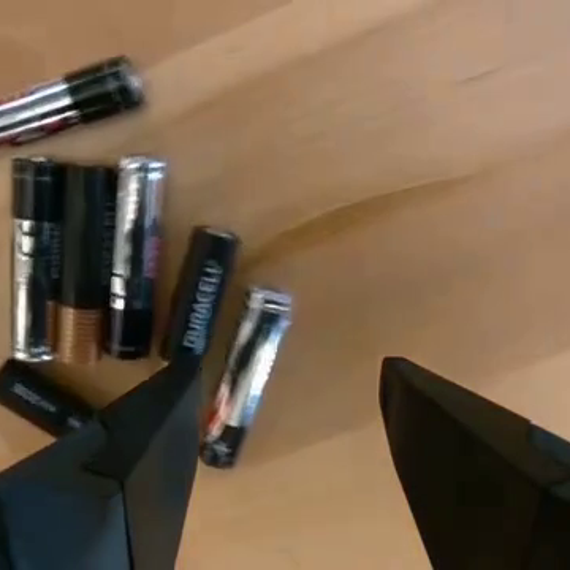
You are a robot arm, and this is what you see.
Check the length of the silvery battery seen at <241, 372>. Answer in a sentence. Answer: I'd say 4.3 centimetres.
